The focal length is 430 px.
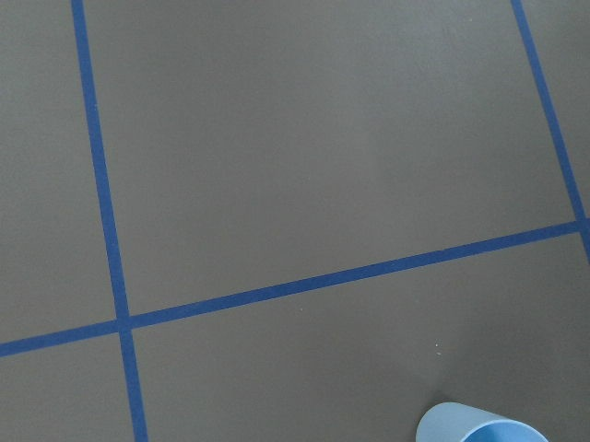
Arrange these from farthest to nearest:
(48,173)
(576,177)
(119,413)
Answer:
(576,177)
(48,173)
(119,413)

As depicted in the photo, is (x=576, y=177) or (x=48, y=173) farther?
(x=576, y=177)

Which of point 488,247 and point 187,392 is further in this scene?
point 488,247

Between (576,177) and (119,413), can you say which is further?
(576,177)

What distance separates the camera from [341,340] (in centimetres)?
35.6

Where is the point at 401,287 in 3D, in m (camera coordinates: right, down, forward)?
(0.091, 0.055, 0.365)

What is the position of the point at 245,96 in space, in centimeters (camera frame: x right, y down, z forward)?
(-4.4, -11.2, 37.8)

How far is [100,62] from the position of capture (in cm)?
37.4

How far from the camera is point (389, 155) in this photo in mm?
380

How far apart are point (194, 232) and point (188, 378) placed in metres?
0.118

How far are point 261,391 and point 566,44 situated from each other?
424 mm

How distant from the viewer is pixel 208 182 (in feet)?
1.201

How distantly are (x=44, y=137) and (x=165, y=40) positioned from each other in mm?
133

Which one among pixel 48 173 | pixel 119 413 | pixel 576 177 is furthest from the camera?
pixel 576 177

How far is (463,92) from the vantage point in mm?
392

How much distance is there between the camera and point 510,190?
1.256 feet

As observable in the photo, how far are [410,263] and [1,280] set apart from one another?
33.8cm

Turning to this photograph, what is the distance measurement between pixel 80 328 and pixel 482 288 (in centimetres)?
33.6

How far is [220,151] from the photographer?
0.370 meters

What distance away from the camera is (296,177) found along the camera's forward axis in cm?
37.2

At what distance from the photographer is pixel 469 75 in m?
0.395

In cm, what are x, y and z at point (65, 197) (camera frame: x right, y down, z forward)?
(-19.1, -2.1, 35.6)

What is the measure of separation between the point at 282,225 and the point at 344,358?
0.402 feet
